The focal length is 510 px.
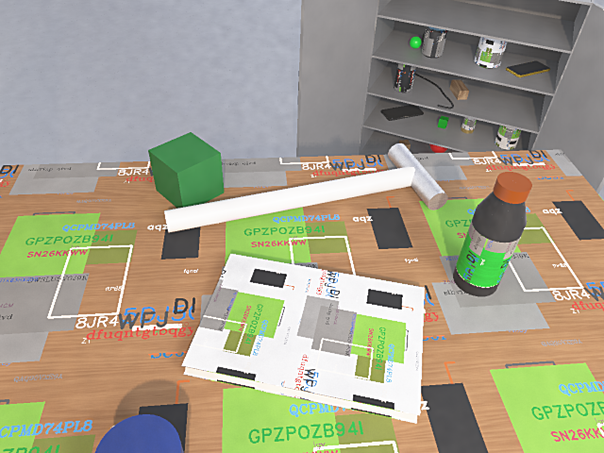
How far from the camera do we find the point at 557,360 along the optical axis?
1.530 ft

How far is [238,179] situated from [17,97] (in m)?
2.044

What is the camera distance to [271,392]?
1.417 feet

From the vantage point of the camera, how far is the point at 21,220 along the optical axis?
0.580 m

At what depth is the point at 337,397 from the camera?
41.6 cm

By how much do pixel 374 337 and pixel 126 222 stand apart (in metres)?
0.313

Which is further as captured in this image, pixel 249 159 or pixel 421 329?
pixel 249 159

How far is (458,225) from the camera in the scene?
600 mm

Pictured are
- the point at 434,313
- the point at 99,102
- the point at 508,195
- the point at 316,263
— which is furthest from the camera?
the point at 99,102

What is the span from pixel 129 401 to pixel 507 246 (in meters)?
0.362

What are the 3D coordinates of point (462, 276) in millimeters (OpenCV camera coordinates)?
(164, 52, 516)

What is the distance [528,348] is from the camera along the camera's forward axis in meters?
0.475

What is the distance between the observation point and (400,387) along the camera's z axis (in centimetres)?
42.5

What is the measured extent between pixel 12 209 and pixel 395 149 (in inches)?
18.81

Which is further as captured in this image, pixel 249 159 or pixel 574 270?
pixel 249 159

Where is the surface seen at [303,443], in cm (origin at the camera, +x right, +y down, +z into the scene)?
(0.1, 17.2, 40.2)

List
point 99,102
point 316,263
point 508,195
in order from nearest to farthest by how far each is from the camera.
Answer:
point 508,195 < point 316,263 < point 99,102

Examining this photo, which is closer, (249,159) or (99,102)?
(249,159)

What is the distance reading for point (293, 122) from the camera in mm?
2169

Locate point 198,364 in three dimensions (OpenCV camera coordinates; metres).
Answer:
(-0.089, 0.119, 0.434)

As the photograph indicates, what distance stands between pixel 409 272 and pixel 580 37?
1.254m

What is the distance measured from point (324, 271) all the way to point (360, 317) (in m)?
0.066

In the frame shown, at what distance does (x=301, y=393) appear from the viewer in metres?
0.425
